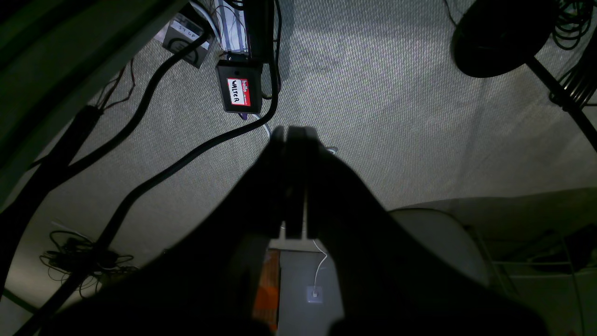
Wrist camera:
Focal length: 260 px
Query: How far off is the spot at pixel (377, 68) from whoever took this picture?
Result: 0.680 m
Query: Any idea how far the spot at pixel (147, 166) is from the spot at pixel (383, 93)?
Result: 0.889 m
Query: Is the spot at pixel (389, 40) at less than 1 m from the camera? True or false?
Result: true
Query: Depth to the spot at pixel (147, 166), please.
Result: 0.982 m
